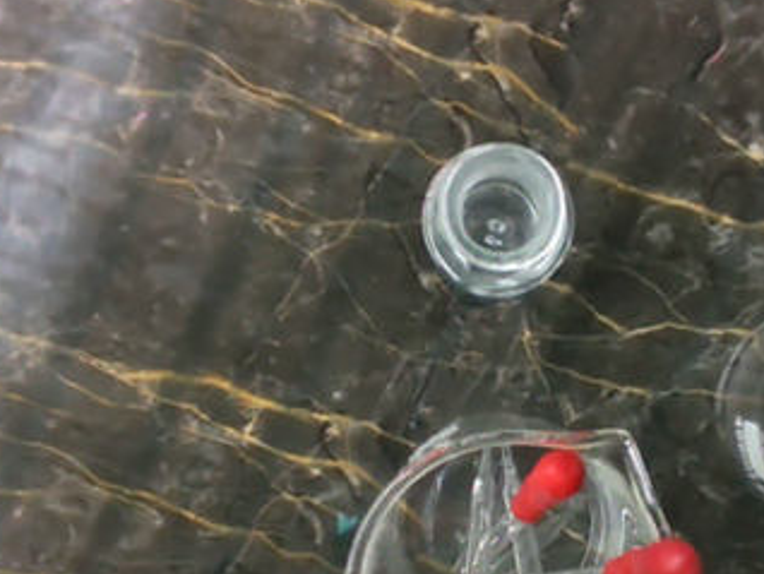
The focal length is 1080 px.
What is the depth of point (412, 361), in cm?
37.2
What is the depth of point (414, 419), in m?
0.372
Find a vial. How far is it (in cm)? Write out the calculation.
Position in the image: (498, 214)
Endpoints: (455, 157), (539, 283)
Apparent span = √((539 − 455)² + (283 − 157)²) = 151 px
Real span ≈ 4.3 cm
Depth = focal length × real span ÷ apparent span = 1080 × 4.3 ÷ 151 = 30.8 cm
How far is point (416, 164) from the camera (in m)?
0.369
